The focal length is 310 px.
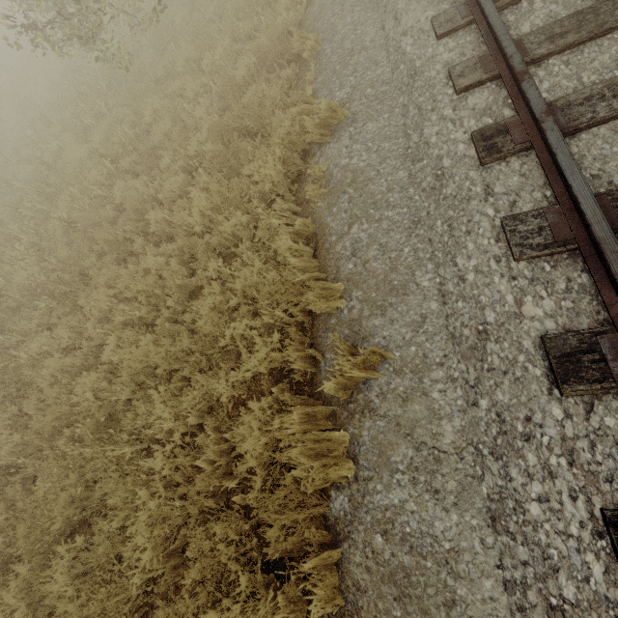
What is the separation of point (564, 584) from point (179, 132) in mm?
7547

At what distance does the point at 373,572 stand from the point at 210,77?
8916 mm

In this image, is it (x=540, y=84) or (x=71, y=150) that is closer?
(x=540, y=84)

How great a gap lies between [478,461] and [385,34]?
17.9 ft

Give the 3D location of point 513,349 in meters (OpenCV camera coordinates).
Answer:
(1.49, 0.29, 2.25)

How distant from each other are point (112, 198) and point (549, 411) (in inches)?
321

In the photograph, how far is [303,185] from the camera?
182 inches

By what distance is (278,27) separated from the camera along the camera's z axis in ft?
18.3

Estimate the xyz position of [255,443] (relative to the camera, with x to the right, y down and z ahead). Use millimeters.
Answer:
(-515, 1295, 2971)

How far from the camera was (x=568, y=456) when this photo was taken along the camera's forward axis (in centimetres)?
191

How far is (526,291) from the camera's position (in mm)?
2342

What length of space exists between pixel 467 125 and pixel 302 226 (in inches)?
81.2

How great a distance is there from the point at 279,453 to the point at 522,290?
97.8 inches

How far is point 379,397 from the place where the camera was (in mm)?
2670

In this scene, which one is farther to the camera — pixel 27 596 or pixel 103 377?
pixel 103 377

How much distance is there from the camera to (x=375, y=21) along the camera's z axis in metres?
4.63

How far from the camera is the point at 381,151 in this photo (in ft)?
12.0

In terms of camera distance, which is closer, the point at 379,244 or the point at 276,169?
the point at 379,244

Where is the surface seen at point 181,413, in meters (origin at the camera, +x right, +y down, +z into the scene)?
(-1.58, 1.30, 3.83)

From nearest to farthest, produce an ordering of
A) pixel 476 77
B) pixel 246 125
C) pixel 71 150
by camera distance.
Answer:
pixel 476 77 < pixel 246 125 < pixel 71 150

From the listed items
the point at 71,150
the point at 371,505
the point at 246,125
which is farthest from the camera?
the point at 71,150

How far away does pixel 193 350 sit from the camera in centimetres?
422

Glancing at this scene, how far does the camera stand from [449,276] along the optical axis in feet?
8.94
